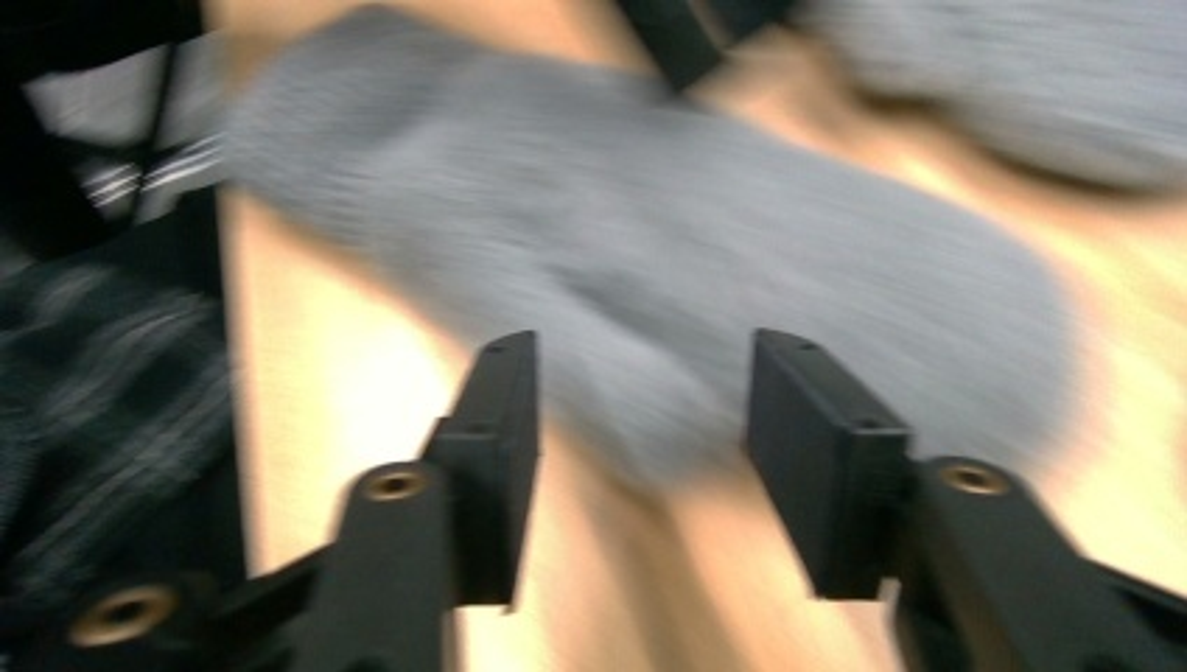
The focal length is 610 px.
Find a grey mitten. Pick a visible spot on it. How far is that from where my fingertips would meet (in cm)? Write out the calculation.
Where the fingertips would meet: at (640, 371), depth ≈ 11.2 cm
Grey mitten: at (561, 205), depth ≈ 17.7 cm
Forward = object depth − fingertip depth = 17.7 − 11.2 = 6.5 cm
Right of the fingertips ≈ -1.8 cm
Down from the fingertips ≈ -4.4 cm
Straight-line distance = √(forward² + right² + down²) = √(6.5² + (-1.8)² + (-4.4)²) = 8.1 cm
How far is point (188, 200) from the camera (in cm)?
30.4
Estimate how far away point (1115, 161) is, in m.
0.173
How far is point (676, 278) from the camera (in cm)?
16.1
